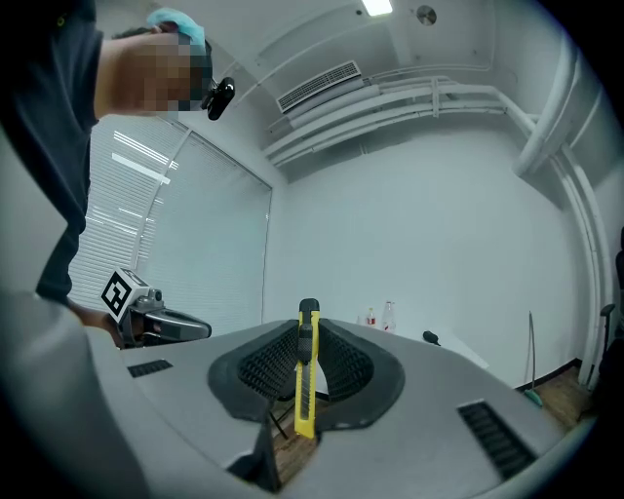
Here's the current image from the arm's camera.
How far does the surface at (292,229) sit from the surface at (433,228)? Straight-line distance, the surface at (433,228) to the surface at (292,229): 1.558 meters.
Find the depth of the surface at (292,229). The camera's distance to the surface at (292,229) comes out to 1.877 meters.
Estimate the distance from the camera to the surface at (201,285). The range from the camera to the surface at (201,285) is 1.012 meters.
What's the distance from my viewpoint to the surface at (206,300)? The depth of the surface at (206,300) is 1.021 meters.
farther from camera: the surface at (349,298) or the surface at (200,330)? Between the surface at (349,298) and the surface at (200,330), the object deeper in the scene is the surface at (349,298).
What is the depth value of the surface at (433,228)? From where the picture was taken, the surface at (433,228) is about 1.101 meters away.
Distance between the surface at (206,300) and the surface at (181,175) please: The distance of the surface at (206,300) from the surface at (181,175) is about 1.067 meters.
